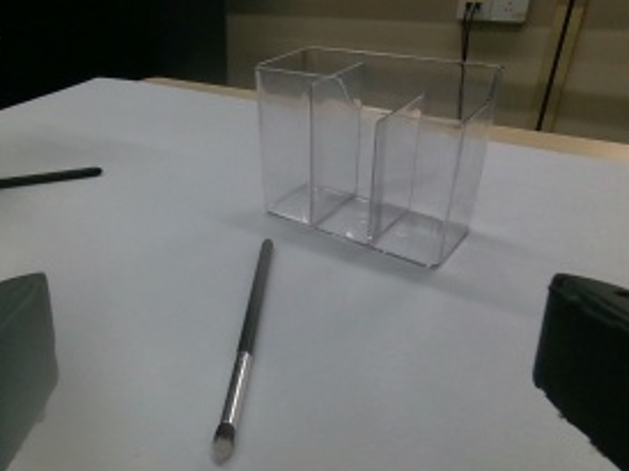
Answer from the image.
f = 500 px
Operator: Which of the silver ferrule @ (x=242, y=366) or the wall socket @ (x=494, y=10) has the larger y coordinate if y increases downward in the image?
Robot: The silver ferrule.
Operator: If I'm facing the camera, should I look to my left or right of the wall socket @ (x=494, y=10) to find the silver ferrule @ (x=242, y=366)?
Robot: Right.
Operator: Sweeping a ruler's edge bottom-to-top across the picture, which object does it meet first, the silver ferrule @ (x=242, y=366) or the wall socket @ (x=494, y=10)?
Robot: The silver ferrule.
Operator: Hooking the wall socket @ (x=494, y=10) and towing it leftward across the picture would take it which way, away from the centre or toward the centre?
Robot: Toward the centre.
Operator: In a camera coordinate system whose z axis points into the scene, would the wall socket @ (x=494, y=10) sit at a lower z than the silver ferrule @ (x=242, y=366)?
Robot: No.
